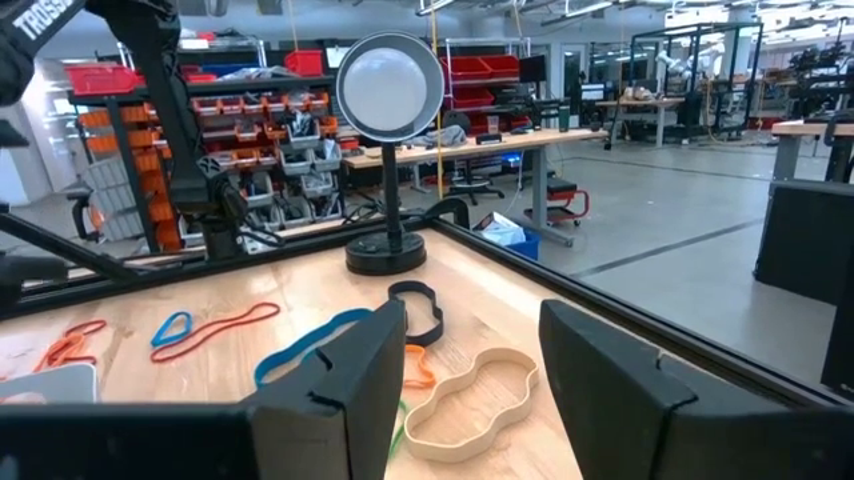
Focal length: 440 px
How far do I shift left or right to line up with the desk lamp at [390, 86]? left 5.5 cm
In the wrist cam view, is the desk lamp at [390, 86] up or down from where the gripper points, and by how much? up 4.8 cm
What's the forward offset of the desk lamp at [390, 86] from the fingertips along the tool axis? 42.5 cm
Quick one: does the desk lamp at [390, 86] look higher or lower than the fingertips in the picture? higher
